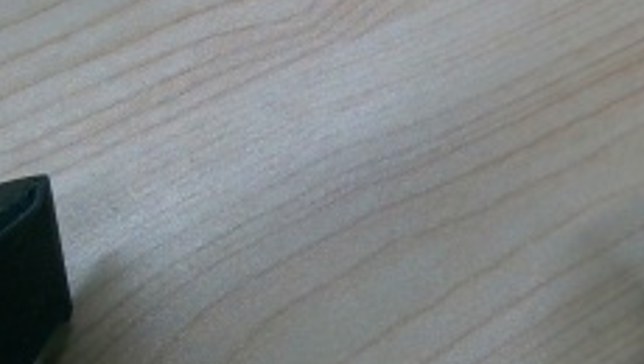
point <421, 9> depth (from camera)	0.121 m
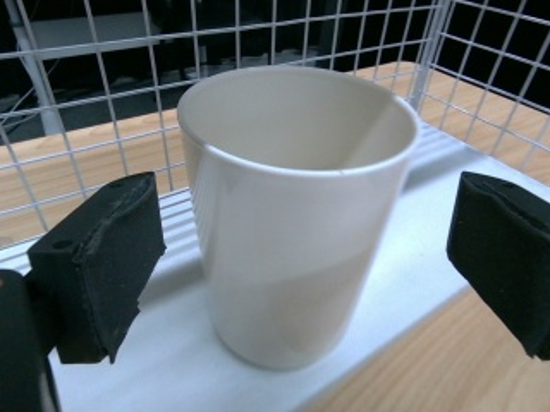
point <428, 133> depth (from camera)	0.328 m
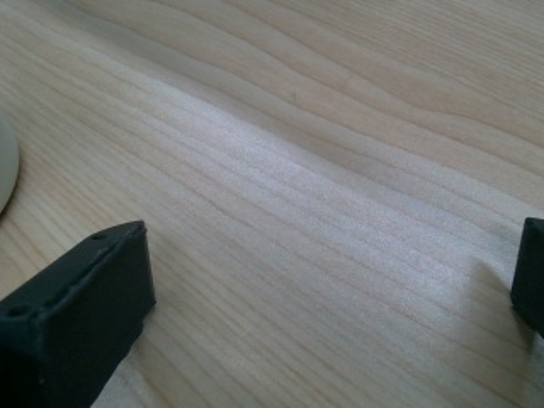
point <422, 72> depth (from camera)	0.130 m
